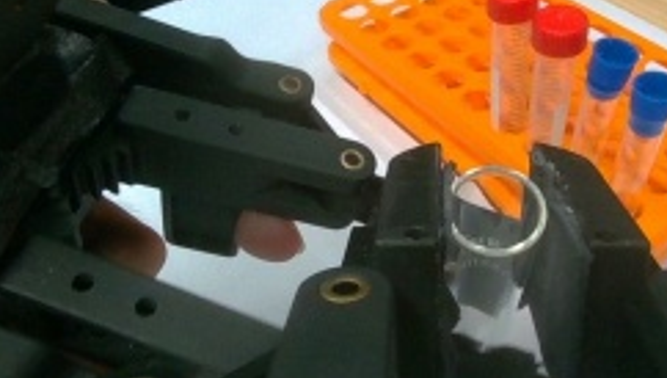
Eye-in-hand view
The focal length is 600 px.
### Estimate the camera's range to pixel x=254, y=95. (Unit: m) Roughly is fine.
Roughly 0.11 m

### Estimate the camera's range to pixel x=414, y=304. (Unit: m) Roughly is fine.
Roughly 0.09 m

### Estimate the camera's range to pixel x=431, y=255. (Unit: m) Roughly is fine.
Roughly 0.09 m

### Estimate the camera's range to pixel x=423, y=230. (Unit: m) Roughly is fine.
Roughly 0.09 m

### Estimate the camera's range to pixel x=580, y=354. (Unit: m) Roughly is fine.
Roughly 0.09 m

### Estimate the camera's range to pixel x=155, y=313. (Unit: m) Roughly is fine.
Roughly 0.08 m

